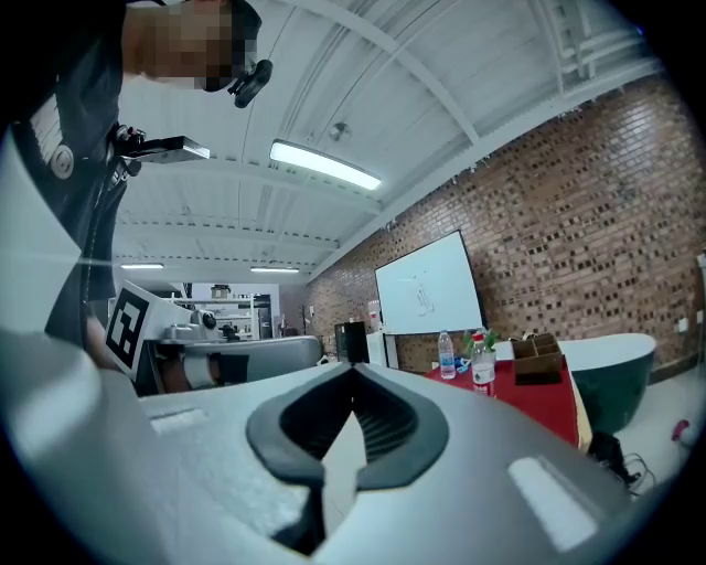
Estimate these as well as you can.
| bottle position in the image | (484, 365) |
